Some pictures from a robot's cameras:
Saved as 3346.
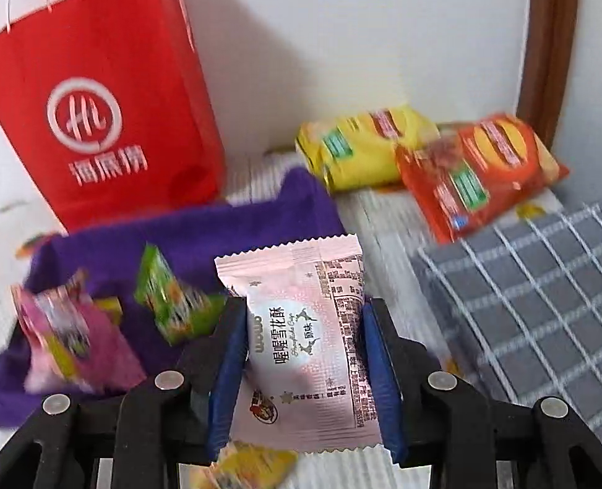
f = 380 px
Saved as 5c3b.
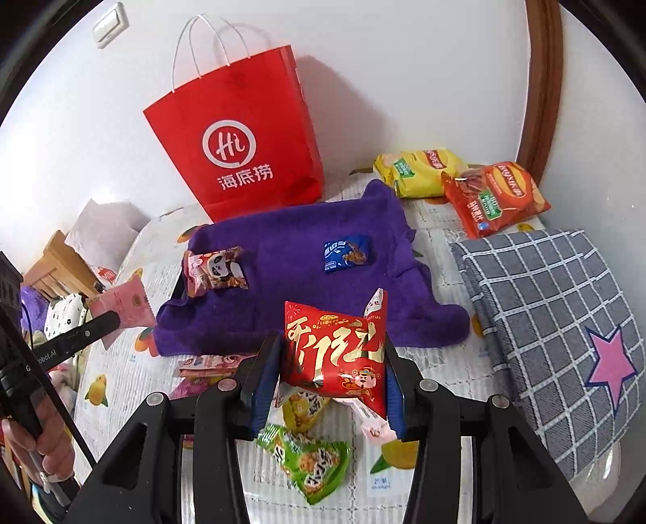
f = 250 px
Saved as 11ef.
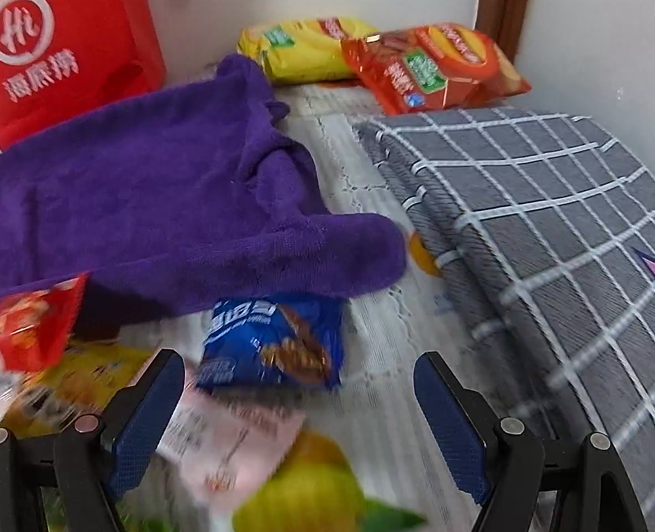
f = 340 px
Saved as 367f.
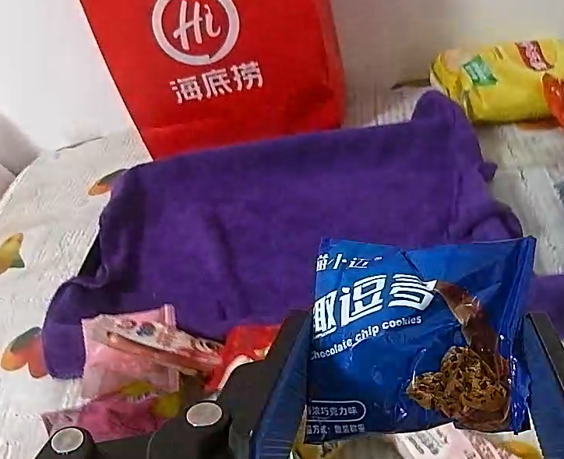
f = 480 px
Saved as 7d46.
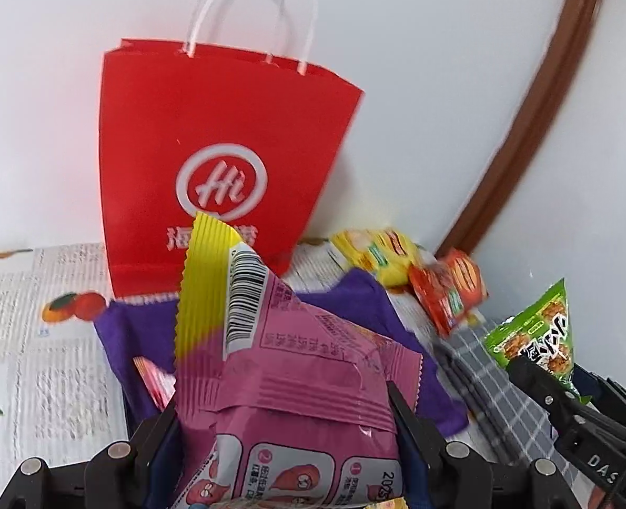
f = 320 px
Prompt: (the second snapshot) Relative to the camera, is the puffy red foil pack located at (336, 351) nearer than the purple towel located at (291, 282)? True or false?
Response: True.

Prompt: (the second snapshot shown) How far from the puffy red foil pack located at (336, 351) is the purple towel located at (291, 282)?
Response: 0.234 m.

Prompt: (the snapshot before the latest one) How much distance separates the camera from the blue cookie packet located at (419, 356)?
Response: 0.101 m.

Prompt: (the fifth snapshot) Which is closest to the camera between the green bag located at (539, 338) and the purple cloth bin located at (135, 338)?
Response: The green bag.

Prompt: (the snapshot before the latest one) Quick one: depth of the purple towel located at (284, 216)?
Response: 0.402 m.

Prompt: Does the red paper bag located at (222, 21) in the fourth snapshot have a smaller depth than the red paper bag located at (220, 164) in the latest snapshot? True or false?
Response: False.

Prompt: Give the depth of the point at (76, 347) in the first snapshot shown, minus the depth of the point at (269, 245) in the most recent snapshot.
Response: -0.139 m.

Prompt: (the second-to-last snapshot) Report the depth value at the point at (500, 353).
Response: 0.099 m.

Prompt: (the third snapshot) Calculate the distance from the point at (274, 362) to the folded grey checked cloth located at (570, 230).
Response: 0.183 m.

